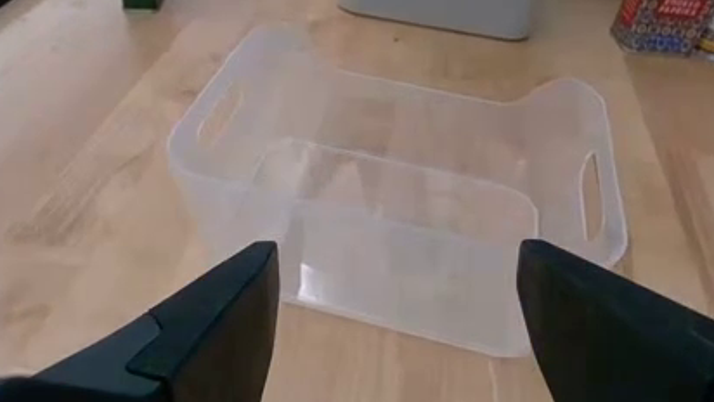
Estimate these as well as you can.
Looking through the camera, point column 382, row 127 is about 393 millimeters away.
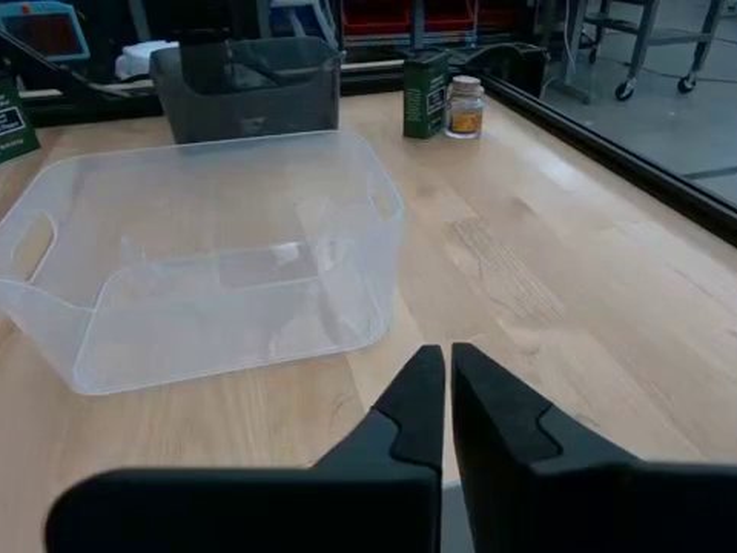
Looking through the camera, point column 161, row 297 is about 330 millimeters away.
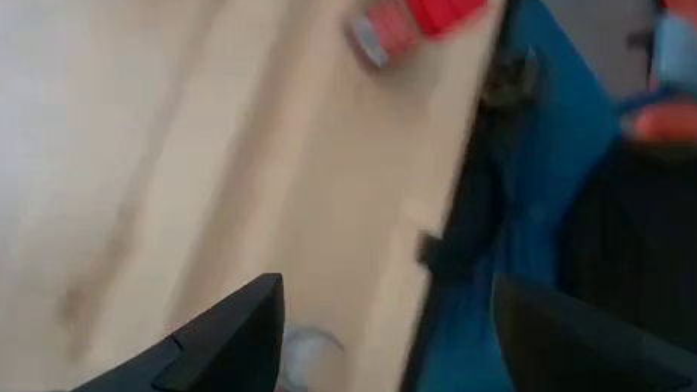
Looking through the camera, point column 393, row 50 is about 339 millimeters away.
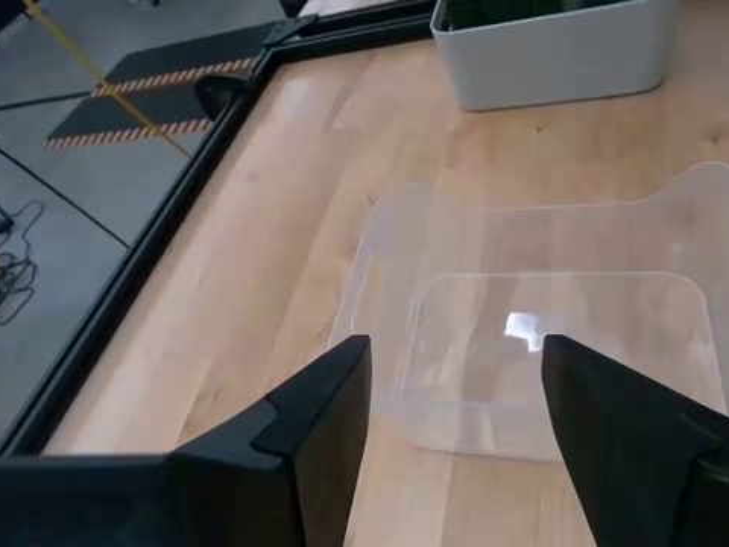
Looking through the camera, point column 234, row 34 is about 3181 millimeters away.
